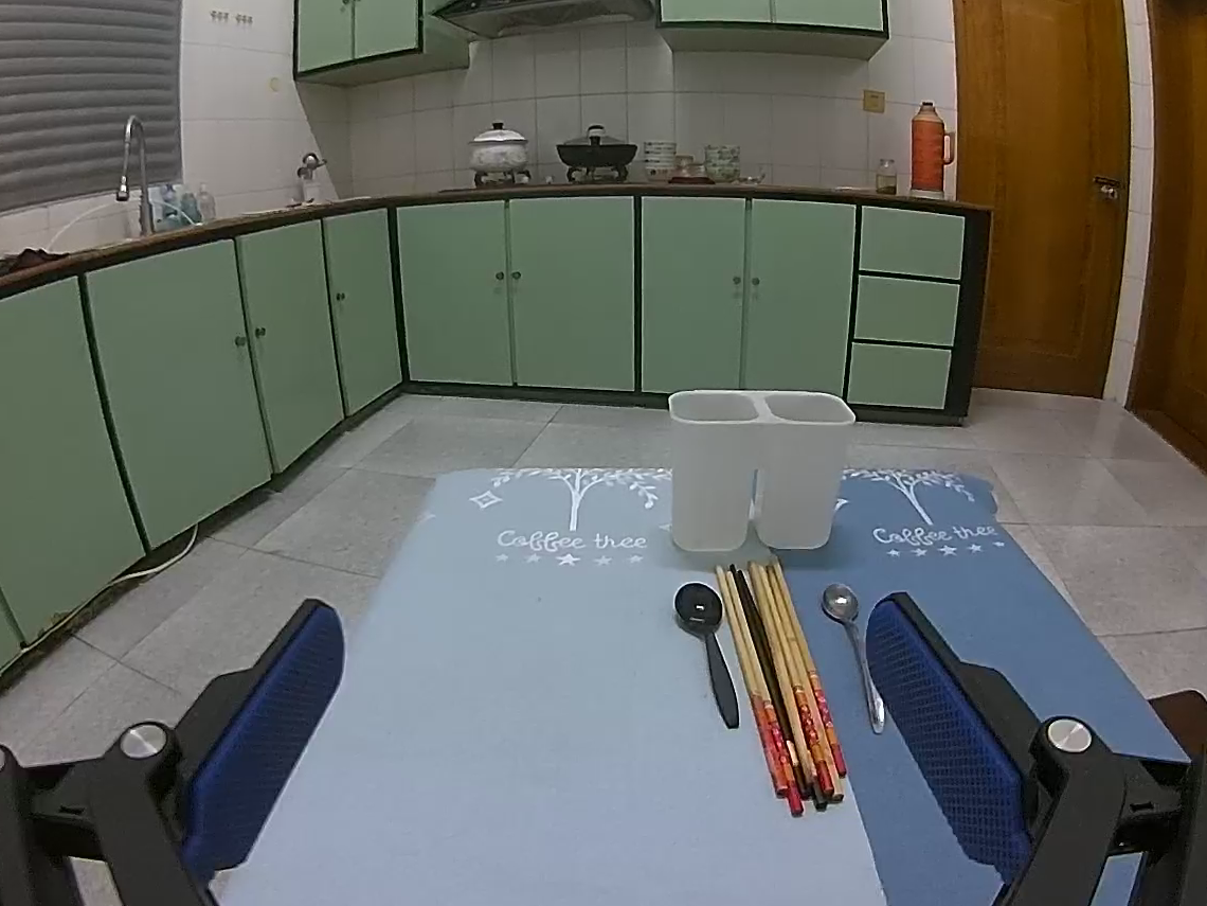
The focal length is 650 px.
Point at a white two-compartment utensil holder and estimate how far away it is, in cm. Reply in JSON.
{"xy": [737, 441], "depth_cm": 50.2}
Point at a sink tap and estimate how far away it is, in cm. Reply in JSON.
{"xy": [137, 130], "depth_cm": 142.8}
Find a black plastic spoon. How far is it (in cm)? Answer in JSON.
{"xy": [696, 603], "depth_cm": 46.3}
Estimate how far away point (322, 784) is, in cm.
30.7
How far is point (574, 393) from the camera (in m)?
2.374
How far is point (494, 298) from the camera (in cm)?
231.2
